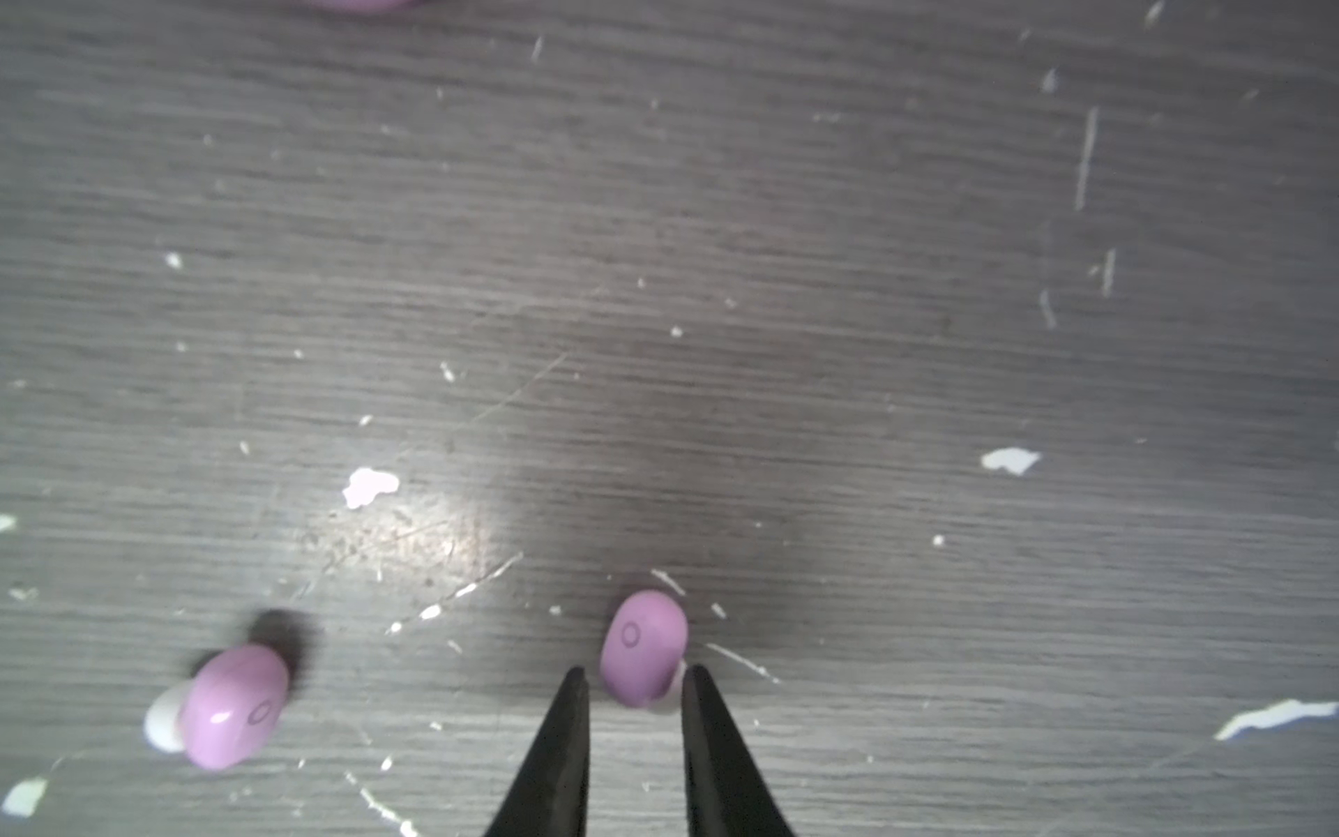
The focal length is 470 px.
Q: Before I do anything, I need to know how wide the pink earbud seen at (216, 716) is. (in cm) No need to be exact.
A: 2cm.
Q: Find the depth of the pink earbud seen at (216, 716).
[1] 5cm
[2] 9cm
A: 2
